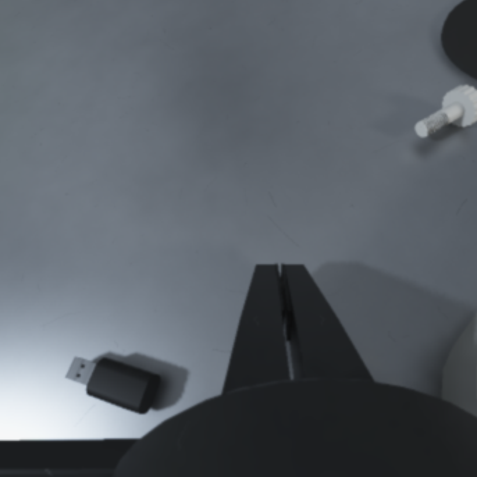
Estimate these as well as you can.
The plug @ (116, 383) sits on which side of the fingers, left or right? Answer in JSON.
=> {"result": "left"}
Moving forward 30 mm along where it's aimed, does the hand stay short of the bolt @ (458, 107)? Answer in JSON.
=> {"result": true}
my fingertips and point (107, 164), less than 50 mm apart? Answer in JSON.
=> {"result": false}
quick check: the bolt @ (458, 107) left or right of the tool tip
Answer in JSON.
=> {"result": "right"}
